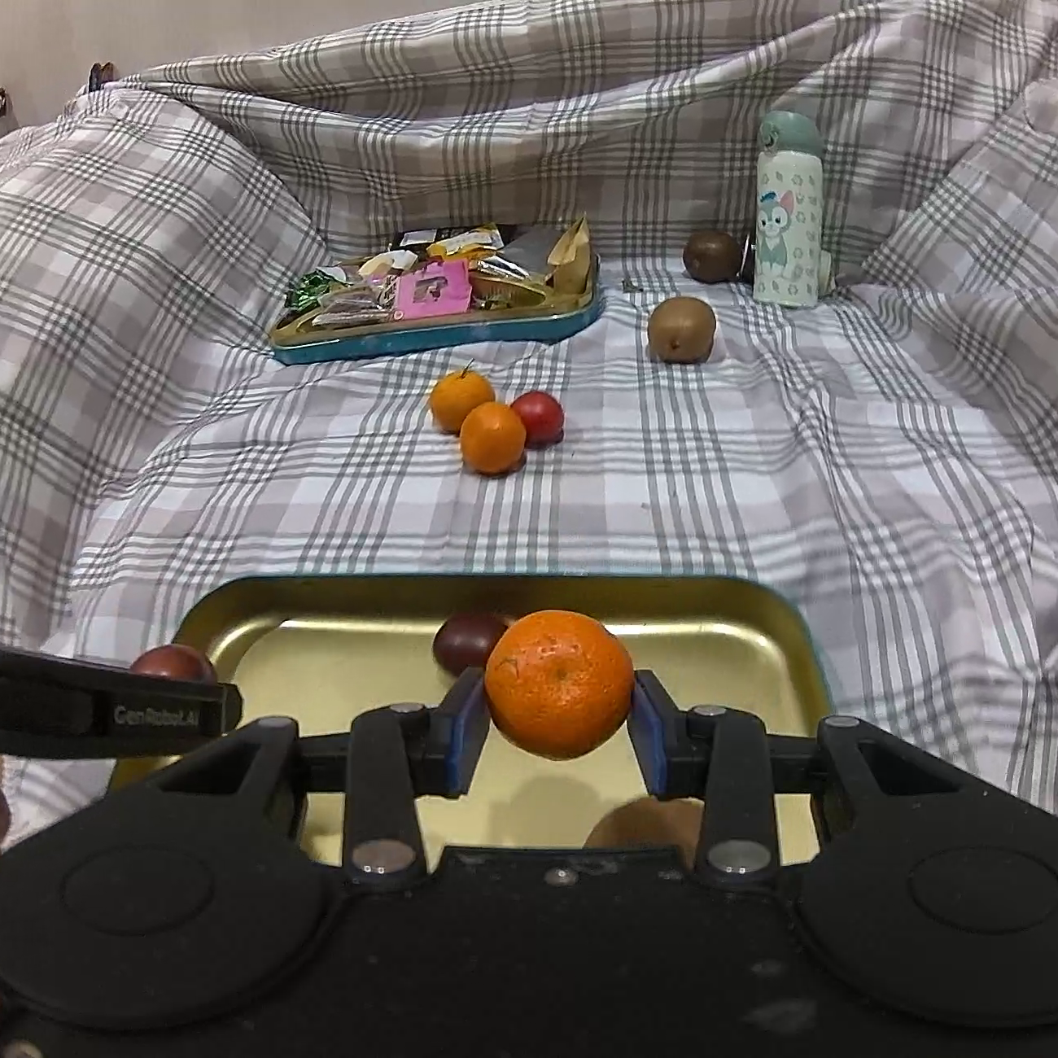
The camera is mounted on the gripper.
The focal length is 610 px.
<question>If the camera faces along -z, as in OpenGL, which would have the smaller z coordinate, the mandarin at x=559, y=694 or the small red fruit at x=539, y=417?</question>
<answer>the small red fruit</answer>
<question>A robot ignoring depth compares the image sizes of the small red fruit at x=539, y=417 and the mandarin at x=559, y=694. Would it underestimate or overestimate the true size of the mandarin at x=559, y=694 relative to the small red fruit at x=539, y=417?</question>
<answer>overestimate</answer>
